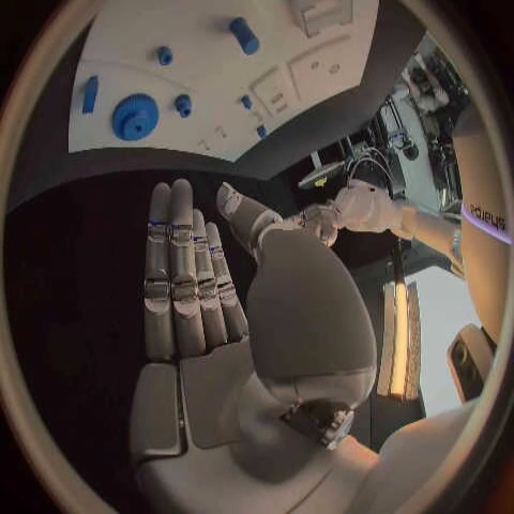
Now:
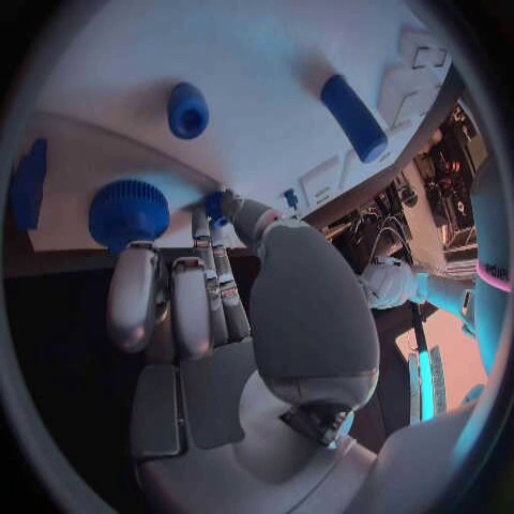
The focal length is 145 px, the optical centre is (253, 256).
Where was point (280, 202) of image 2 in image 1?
[238, 107]
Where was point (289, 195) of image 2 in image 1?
[246, 101]
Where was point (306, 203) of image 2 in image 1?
[267, 112]
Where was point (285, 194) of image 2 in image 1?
[242, 100]
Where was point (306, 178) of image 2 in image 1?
[256, 84]
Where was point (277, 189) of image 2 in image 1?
[233, 93]
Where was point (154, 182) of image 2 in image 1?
[151, 92]
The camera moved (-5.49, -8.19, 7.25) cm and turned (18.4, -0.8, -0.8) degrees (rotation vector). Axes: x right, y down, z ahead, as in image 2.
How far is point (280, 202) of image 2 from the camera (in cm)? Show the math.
Match in image 1: (238, 107)
Lens distortion: too large to triangulate
Depth: about 19.7 cm
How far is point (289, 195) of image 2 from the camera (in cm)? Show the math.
Match in image 1: (246, 101)
Lens distortion: too large to triangulate
Depth: about 17.3 cm
